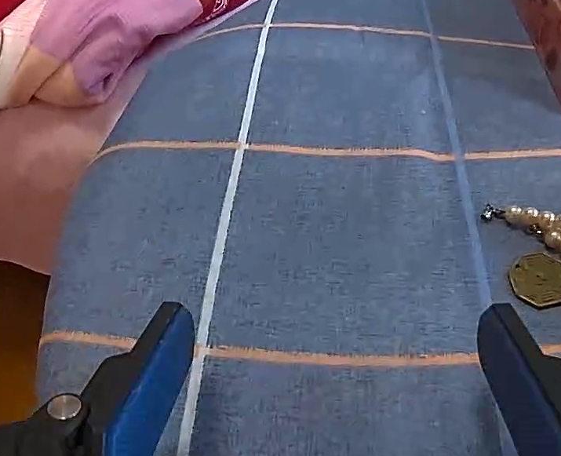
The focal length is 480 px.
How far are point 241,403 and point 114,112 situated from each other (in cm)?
43.1

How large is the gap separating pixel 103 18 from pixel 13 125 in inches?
7.26

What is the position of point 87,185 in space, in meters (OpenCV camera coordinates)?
(-0.083, -0.017, 0.195)

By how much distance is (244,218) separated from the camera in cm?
17.5

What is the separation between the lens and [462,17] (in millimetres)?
249

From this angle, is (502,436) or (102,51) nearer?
(502,436)

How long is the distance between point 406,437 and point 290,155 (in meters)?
0.12

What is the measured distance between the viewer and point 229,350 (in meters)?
0.14

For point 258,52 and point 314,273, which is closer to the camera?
point 314,273

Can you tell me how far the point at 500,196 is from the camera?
6.85 inches

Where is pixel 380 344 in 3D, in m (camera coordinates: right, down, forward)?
(0.030, 0.036, 0.142)

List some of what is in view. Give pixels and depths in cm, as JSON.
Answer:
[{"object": "blue cloth", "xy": [329, 191], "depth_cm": 18.0}]

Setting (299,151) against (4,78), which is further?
(4,78)

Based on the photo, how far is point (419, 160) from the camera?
188mm

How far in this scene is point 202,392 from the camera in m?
0.14

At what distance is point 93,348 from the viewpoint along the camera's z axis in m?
0.15

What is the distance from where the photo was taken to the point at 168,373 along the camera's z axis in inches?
4.01

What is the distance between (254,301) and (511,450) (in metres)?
0.09
